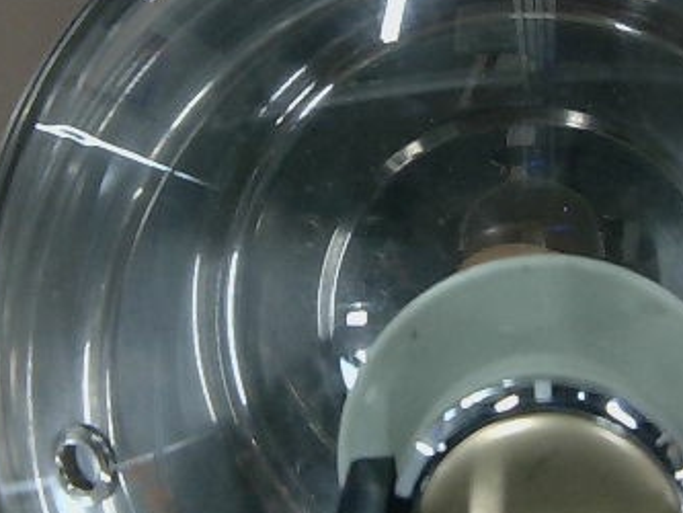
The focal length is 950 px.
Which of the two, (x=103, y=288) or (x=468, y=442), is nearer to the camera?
(x=468, y=442)

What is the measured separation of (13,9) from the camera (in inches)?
13.92

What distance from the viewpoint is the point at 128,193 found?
22.4 cm

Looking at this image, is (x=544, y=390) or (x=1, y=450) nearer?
(x=544, y=390)

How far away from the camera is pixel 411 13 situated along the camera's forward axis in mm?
217

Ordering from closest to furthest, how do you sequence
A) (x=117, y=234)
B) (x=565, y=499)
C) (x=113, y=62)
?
(x=565, y=499)
(x=113, y=62)
(x=117, y=234)

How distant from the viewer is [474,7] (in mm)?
215

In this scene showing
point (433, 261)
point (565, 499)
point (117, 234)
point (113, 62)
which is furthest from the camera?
point (433, 261)

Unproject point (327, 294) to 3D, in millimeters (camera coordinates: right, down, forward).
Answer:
(-3, 10, 254)

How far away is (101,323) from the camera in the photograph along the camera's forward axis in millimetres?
227

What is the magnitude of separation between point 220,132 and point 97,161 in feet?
0.095

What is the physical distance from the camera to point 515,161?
23.9 cm

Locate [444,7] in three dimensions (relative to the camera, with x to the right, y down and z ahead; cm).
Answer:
(2.3, -5.8, 21.6)

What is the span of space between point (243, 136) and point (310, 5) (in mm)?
37

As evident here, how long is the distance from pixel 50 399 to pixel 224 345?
4.5 cm

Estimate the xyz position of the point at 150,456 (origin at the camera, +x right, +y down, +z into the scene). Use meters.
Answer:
(-0.043, 0.045, 0.231)

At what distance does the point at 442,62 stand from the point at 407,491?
0.383 ft

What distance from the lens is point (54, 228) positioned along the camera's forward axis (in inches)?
8.48

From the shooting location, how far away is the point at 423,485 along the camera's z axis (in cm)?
14.3

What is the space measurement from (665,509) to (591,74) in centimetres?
12.1

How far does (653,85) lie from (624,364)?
0.095 meters

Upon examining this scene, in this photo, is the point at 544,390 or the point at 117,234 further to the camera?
the point at 117,234

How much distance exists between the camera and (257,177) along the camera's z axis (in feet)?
0.788
